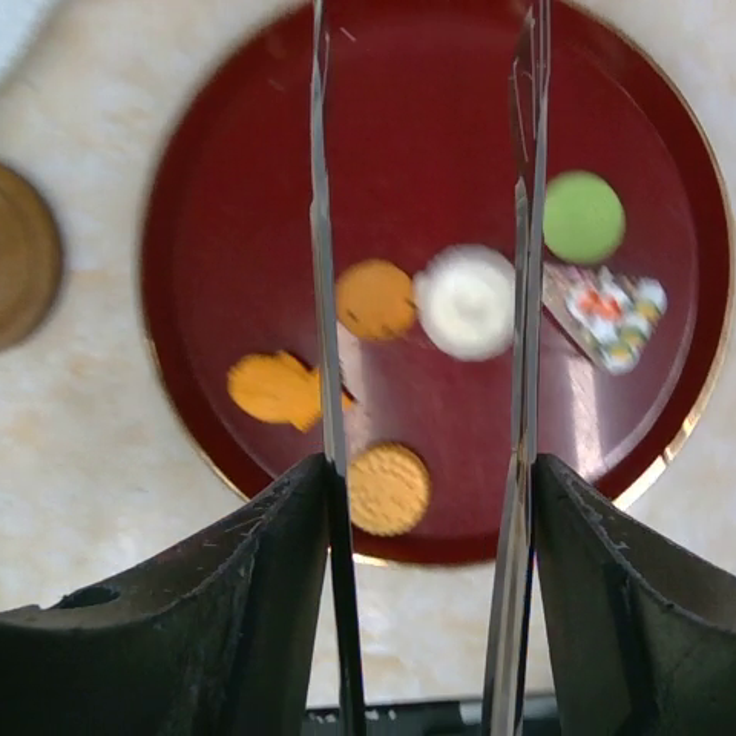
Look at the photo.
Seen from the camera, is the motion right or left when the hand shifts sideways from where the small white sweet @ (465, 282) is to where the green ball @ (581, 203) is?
right
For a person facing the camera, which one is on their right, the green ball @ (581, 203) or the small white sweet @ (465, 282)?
the small white sweet
